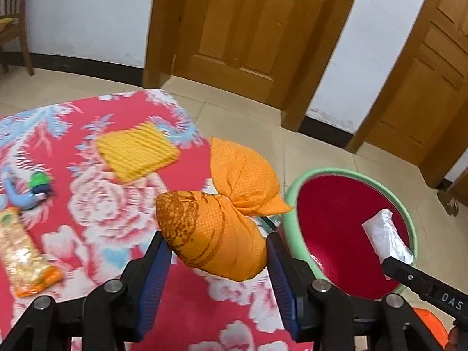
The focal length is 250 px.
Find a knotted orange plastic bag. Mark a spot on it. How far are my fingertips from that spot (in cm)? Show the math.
Where the fingertips would meet: at (221, 239), depth ≈ 13.1 cm
Knotted orange plastic bag: at (208, 230), depth ≈ 10.8 cm
Forward = object depth - fingertip depth = 10.8 - 13.1 = -2.3 cm
Right of the fingertips ≈ -0.6 cm
Down from the fingertips ≈ -1.0 cm
Straight-line distance = sqrt(forward^2 + right^2 + down^2) = sqrt((-2.3)^2 + (-0.6)^2 + (-1.0)^2) = 2.6 cm
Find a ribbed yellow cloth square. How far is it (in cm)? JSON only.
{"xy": [135, 152], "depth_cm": 28.4}
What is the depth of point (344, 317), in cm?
6.0
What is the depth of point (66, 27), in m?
1.188
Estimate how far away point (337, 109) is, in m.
1.314
